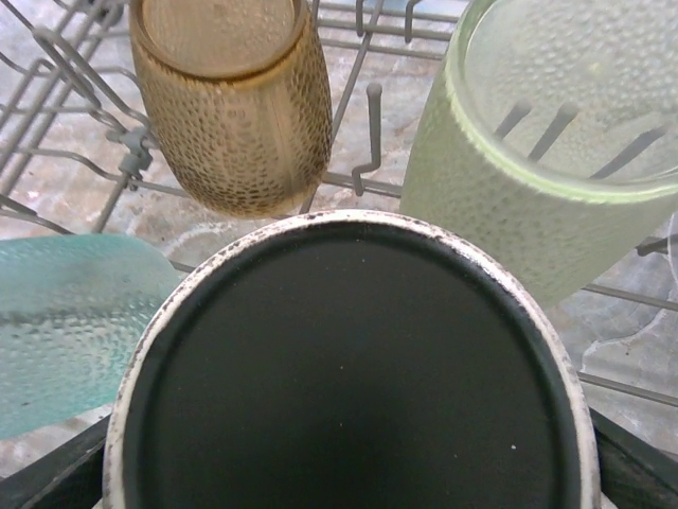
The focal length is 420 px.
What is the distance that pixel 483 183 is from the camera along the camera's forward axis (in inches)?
3.39

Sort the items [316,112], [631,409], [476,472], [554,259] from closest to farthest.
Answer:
[476,472], [554,259], [316,112], [631,409]

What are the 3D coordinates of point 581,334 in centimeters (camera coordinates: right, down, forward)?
(12.0, 4.0, 20.7)

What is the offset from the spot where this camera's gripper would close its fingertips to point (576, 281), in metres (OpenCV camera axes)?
(0.061, -0.028, 0.017)

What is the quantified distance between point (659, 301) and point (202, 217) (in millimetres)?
257

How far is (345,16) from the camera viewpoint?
12.12 inches

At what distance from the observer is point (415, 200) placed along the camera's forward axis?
124mm

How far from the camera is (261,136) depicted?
0.133 m

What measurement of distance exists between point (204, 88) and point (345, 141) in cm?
15.8

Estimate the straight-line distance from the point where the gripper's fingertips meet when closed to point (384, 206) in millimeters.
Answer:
165

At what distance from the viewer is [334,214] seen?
8.2cm

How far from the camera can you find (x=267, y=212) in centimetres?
17.8

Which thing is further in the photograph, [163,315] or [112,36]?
[112,36]

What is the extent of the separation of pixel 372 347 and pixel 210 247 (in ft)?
0.641

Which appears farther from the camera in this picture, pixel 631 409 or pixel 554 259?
pixel 631 409

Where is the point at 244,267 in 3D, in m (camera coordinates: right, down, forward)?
(-0.019, 0.002, 0.080)

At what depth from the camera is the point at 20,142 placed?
0.301m

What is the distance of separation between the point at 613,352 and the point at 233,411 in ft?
0.657

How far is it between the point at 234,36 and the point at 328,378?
0.095m

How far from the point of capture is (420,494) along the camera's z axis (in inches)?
2.75

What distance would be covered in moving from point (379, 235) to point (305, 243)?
15 mm

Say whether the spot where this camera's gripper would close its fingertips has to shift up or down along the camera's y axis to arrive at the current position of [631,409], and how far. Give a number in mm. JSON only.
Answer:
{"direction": "down", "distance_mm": 38}

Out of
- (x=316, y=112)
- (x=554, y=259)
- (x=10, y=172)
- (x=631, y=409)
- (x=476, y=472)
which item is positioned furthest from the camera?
(x=10, y=172)

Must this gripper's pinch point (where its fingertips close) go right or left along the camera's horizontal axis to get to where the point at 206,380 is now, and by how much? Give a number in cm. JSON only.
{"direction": "left", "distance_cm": 2.7}

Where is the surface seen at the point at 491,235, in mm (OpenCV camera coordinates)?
(35, -5, 98)

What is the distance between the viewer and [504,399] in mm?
74

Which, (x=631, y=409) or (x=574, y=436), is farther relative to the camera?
(x=631, y=409)
